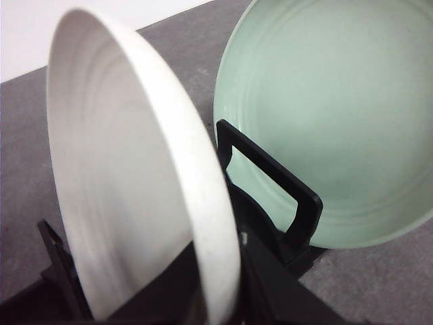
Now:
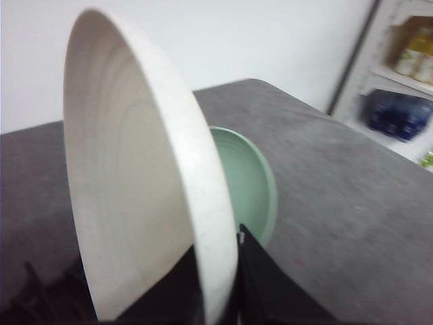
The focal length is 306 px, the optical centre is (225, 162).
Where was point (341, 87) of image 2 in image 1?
out of view
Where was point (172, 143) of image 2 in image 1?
moved
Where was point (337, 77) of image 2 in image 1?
out of view
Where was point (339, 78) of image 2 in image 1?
out of view
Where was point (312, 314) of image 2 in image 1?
on the gripper
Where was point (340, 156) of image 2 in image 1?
out of view
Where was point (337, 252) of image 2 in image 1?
out of view
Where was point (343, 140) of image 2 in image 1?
out of view
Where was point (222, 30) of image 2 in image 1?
out of view
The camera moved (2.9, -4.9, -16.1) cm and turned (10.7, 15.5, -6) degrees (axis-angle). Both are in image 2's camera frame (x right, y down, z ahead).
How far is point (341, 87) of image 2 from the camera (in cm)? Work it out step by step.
Same point in image 1: out of view, so can't triangulate
Estimated depth ≈ 136.9 cm
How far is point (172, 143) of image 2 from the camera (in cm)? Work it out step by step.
Same point in image 1: it moved, so can't triangulate
Estimated depth ≈ 7.7 cm
